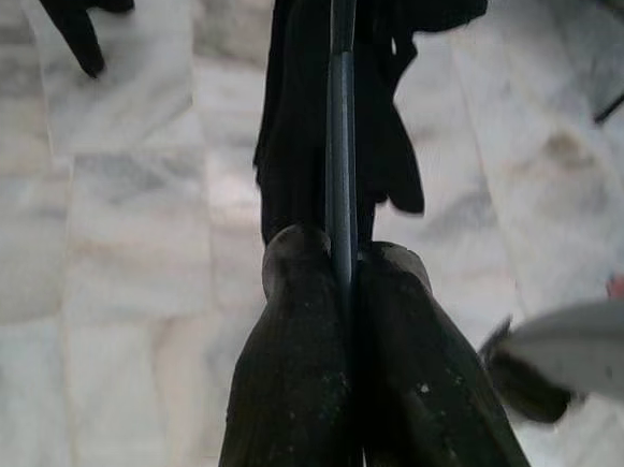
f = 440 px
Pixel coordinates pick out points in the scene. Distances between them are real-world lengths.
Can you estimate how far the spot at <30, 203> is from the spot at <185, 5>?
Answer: 588 millimetres
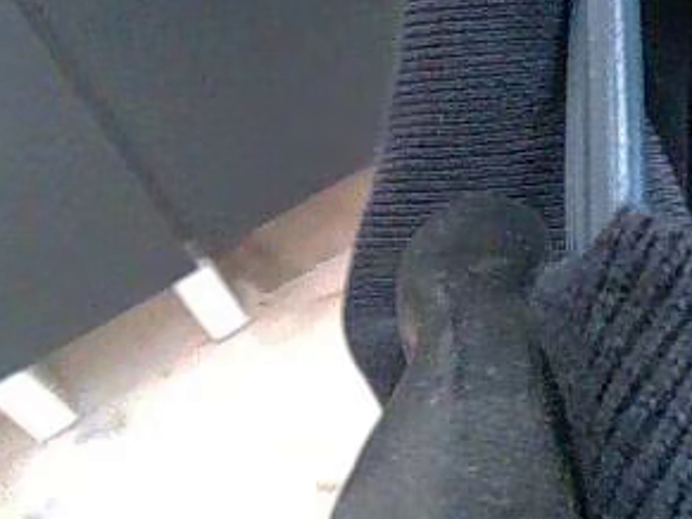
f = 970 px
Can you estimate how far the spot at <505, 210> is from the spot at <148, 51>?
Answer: 577 millimetres
